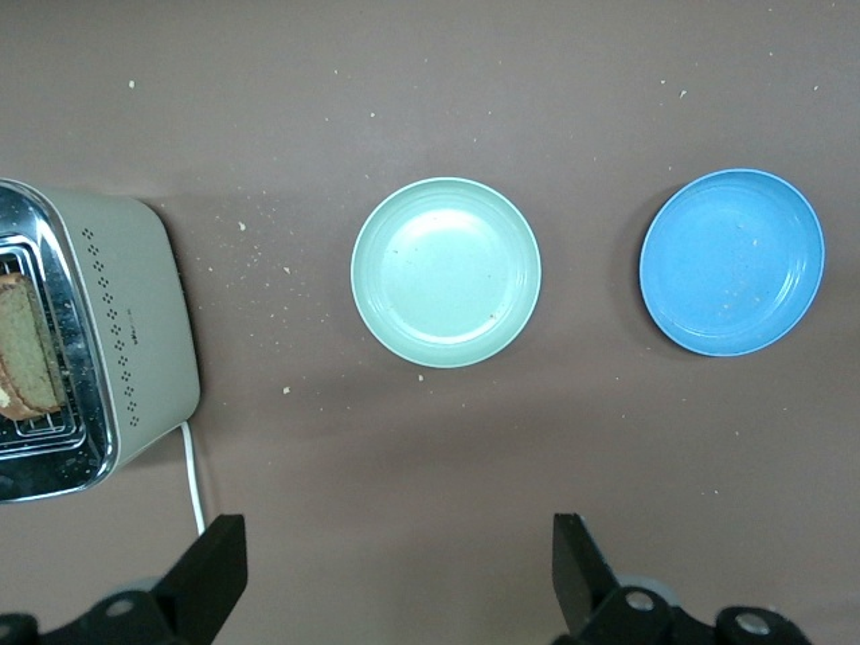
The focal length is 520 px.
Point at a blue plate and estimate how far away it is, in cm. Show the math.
Pixel: (733, 249)
Edge pixels: (664, 330), (800, 195)
Span in the image = √((800 - 664)² + (330 - 195)²) = 192 px
Real span ≈ 19.7 cm
Depth = focal length × real span / span in the image = 520 × 19.7 / 192 = 53.4 cm
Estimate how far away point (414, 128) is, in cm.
54.0
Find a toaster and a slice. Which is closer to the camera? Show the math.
Toaster: at (94, 254), depth ≈ 41.1 cm
Slice: at (28, 393), depth ≈ 37.0 cm
Compare the depths: 37.0 < 41.1
Closer to the camera: slice
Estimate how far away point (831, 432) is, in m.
0.599
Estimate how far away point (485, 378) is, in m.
0.584
